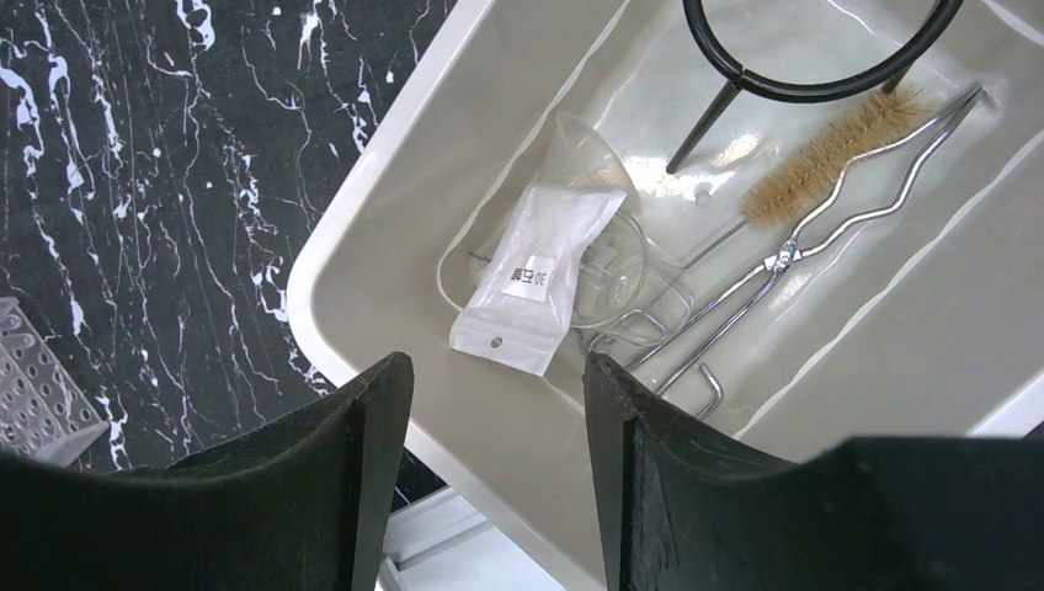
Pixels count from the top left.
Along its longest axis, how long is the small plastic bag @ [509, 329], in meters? 0.091 m.
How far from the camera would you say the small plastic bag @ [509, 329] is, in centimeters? 23.7 cm.
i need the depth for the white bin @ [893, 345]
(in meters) 0.218 m.
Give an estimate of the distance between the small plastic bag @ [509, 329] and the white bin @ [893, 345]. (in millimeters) 160 mm.
